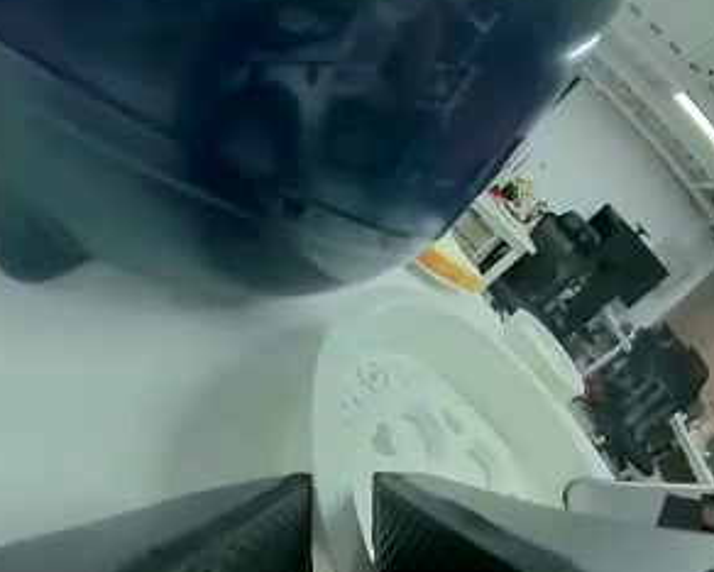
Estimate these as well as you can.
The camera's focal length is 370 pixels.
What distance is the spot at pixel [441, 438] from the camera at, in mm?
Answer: 176
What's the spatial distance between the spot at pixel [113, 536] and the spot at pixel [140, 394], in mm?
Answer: 72
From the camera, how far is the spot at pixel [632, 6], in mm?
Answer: 2275
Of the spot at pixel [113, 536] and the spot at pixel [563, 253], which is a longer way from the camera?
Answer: spot at pixel [563, 253]
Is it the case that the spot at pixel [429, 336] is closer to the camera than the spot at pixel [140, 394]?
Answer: No
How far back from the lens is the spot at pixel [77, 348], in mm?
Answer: 105
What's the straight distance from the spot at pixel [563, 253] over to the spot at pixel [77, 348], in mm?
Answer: 2647
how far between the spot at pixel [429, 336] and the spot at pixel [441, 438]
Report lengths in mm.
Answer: 53
